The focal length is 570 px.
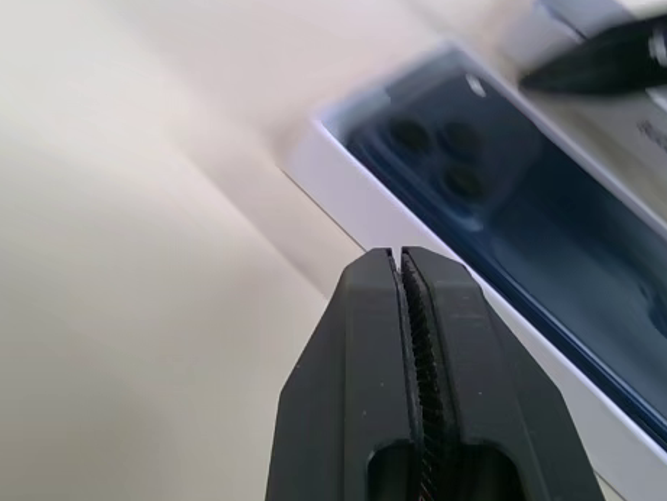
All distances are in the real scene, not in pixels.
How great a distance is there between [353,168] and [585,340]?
0.249ft

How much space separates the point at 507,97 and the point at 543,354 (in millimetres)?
108

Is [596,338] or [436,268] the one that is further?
[596,338]

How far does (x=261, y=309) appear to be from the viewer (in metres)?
0.13

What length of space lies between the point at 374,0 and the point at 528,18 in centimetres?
7.2

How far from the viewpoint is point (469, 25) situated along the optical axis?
0.27 metres

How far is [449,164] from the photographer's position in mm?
167

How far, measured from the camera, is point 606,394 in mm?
138

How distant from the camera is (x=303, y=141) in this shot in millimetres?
152

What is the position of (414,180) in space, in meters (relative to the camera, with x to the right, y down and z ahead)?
(0.023, -0.019, 0.156)

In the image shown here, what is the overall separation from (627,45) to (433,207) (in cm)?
13.3

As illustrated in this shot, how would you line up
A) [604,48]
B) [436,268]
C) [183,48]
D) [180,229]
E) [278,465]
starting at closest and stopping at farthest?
1. [278,465]
2. [436,268]
3. [180,229]
4. [183,48]
5. [604,48]

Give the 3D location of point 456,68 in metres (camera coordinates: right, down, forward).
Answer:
(0.045, -0.066, 0.202)

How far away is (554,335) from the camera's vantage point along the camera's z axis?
0.14m

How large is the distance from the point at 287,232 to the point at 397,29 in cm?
13.0

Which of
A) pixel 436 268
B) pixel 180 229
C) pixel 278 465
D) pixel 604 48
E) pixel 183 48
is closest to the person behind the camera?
pixel 278 465

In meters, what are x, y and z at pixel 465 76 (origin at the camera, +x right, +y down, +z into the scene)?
(0.048, -0.063, 0.202)

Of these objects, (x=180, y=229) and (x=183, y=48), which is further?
(x=183, y=48)

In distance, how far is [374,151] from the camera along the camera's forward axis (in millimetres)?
156

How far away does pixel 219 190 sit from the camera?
146 mm

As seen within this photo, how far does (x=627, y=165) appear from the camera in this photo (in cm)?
25.0

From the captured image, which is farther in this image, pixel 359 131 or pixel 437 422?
pixel 359 131

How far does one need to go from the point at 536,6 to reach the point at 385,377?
0.24 m
